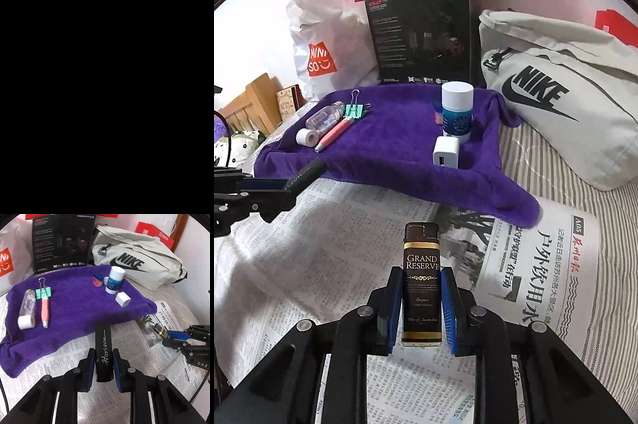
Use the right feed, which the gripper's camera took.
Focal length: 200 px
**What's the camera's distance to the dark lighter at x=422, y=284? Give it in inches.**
4.3 in

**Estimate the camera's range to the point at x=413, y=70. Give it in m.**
0.348 m

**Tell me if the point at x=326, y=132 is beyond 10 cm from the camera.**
yes

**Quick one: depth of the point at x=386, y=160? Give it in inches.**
7.3 in

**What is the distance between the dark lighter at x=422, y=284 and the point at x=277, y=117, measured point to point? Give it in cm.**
101.1 cm

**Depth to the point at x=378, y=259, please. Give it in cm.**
17.0 cm

